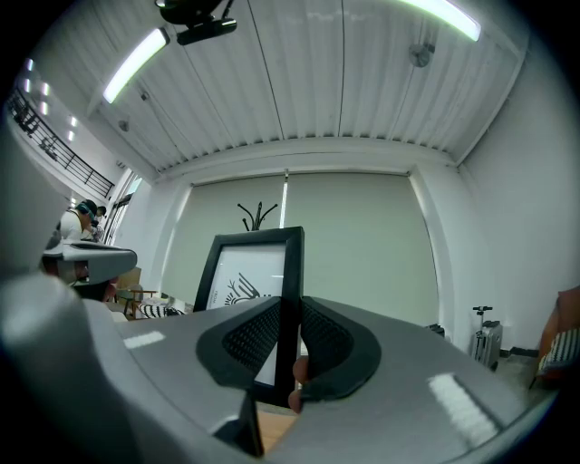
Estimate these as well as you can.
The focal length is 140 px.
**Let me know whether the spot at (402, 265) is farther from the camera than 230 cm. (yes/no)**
no

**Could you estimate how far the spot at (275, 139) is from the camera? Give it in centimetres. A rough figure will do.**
160 cm

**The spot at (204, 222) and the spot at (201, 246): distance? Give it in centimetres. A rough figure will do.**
35 cm

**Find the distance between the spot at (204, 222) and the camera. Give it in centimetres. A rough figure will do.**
168 cm

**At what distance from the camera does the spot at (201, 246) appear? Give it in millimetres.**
1544 mm

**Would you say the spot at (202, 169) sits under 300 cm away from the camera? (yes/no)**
yes

